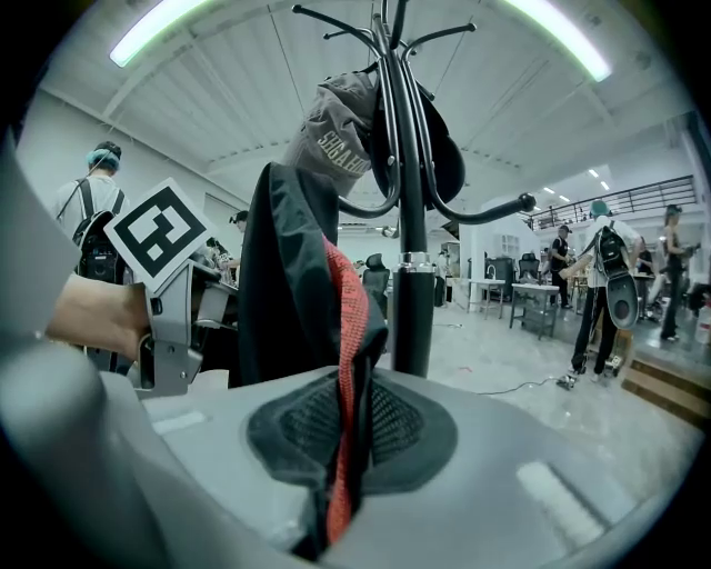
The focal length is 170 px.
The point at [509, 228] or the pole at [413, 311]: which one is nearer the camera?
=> The pole at [413, 311] sits closer.
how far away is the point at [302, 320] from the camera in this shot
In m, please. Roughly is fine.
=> Looks like 0.11 m.
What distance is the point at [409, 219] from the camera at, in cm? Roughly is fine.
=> About 18 cm.
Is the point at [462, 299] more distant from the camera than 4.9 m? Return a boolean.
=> False
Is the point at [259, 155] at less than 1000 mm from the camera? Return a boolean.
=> False
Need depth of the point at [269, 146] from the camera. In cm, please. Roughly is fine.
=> Somewhere near 192 cm.
